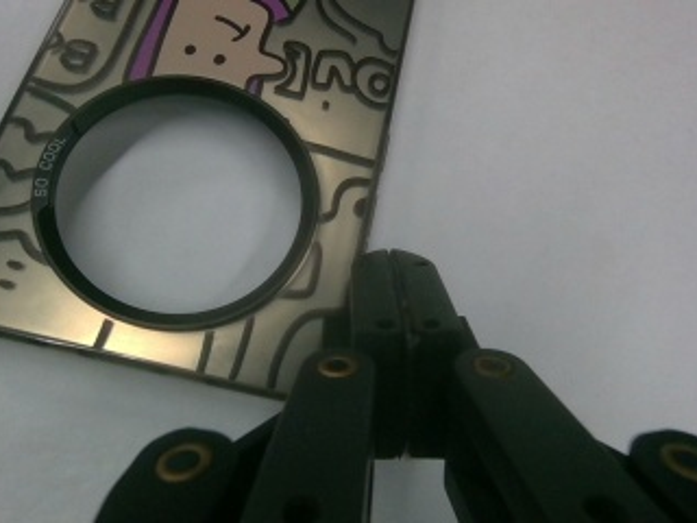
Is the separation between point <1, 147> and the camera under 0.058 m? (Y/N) N
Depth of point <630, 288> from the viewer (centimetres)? 13.1 cm from the camera.
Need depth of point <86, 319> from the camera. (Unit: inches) Approximately 3.7 in.
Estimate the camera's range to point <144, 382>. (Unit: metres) Maybe 0.098 m.
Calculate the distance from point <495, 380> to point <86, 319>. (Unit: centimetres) About 7.9 cm, straight-line.
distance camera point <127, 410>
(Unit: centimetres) Approximately 9.6 cm.
